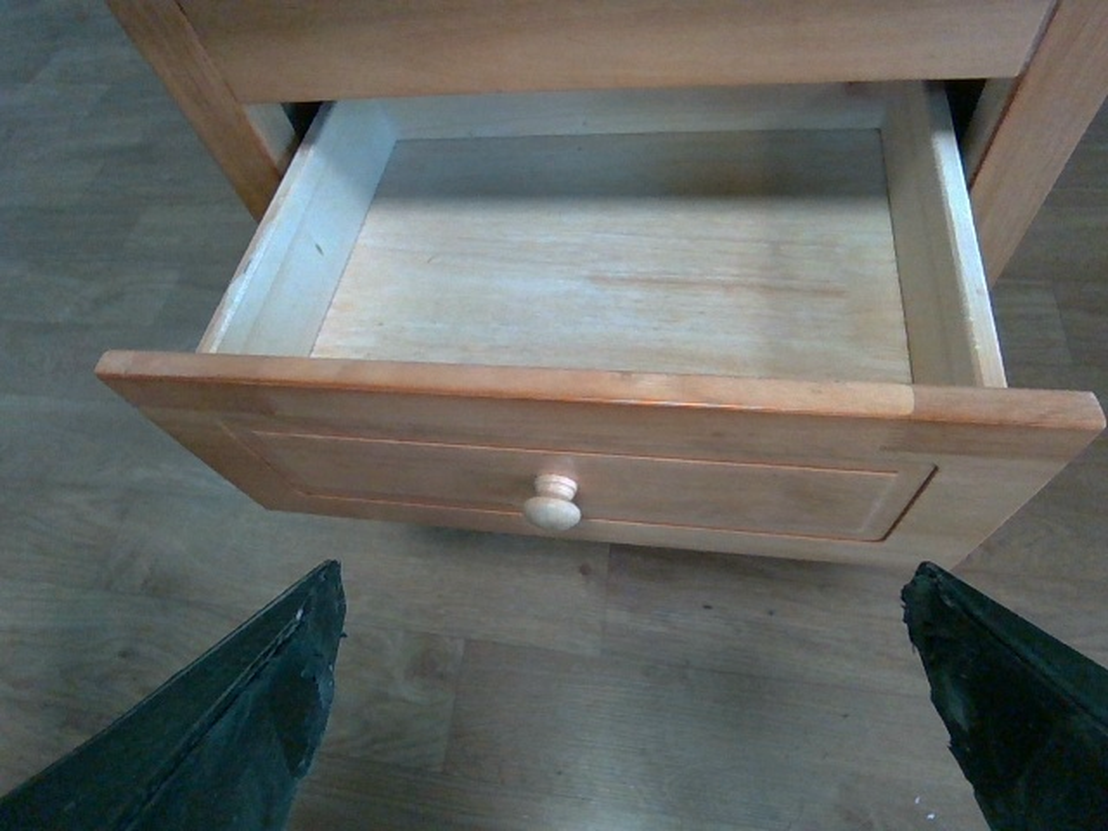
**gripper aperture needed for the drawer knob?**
approx. 0.020 m

